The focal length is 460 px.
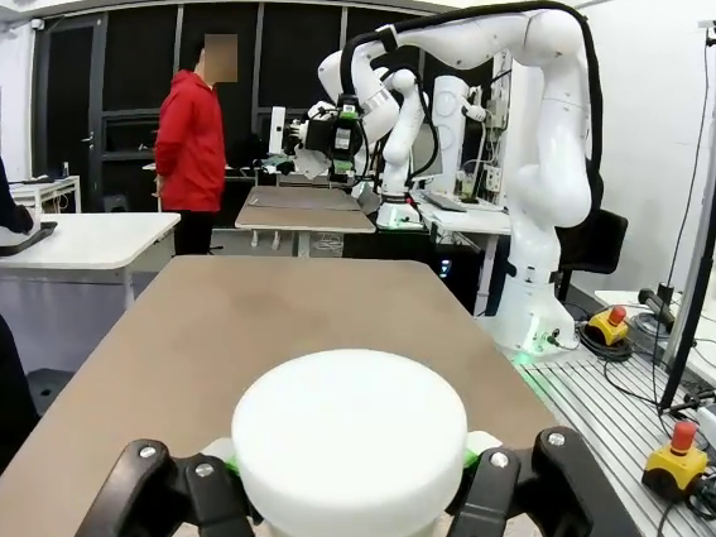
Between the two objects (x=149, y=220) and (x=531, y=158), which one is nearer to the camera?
(x=149, y=220)

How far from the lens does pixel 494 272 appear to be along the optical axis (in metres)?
2.535

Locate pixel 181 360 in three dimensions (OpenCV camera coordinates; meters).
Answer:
(-0.231, 0.120, 0.557)

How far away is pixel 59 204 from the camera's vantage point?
3653mm

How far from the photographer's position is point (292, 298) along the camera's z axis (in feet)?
2.636

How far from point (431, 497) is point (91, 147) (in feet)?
17.819

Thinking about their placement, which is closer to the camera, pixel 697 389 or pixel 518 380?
pixel 518 380

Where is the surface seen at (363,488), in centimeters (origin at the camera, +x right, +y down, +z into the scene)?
(0.1, 4.3, 8.2)

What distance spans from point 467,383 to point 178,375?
366 millimetres

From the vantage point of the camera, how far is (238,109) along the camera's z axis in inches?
174.94

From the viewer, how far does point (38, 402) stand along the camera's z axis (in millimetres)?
1070

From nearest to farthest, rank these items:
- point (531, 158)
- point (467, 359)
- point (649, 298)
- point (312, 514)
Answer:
point (312, 514) → point (467, 359) → point (649, 298) → point (531, 158)

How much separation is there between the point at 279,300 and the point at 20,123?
504.4 cm

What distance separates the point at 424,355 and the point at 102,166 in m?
5.034

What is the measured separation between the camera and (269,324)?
0.695 metres

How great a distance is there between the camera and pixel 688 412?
2.332 ft

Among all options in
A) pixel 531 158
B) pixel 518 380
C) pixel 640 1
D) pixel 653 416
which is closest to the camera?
pixel 518 380

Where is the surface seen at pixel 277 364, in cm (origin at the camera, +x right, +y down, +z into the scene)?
(-10.5, 12.5, 57.8)

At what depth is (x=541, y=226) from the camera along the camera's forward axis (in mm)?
901

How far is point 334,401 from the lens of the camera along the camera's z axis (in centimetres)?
10.3

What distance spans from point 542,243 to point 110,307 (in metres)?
2.844

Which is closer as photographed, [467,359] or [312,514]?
[312,514]

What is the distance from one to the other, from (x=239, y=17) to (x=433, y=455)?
4973 millimetres
